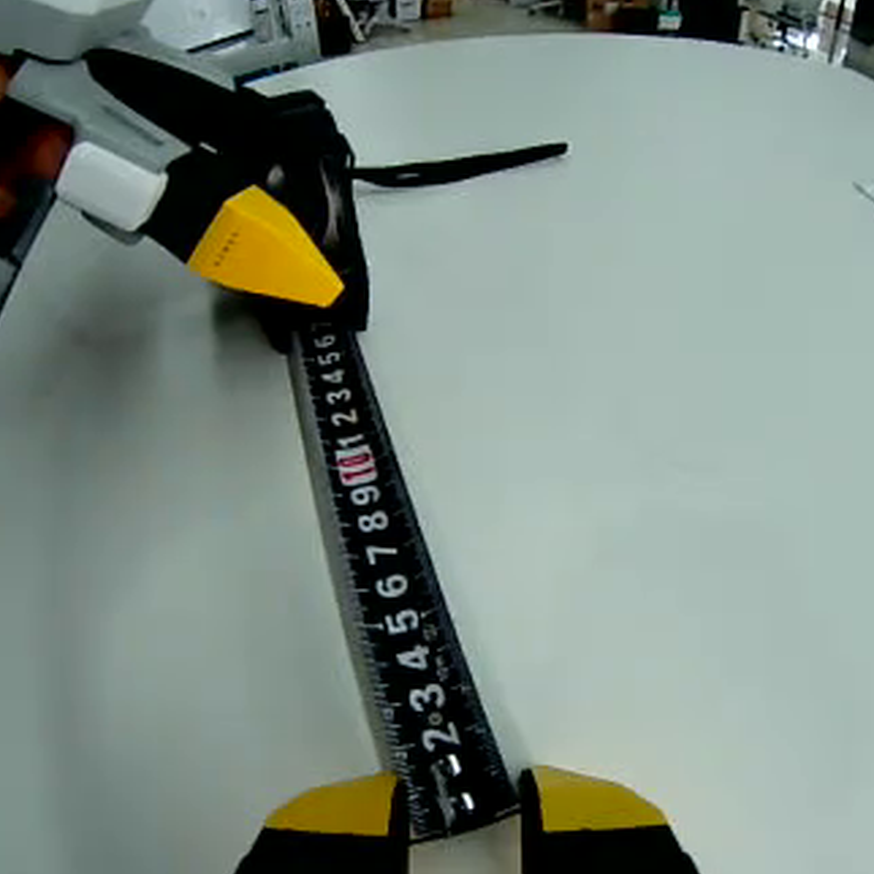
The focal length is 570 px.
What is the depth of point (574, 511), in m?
0.16
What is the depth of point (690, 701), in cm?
13.2
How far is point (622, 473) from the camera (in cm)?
16.9
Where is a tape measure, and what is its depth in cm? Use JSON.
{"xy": [435, 728], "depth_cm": 11.6}
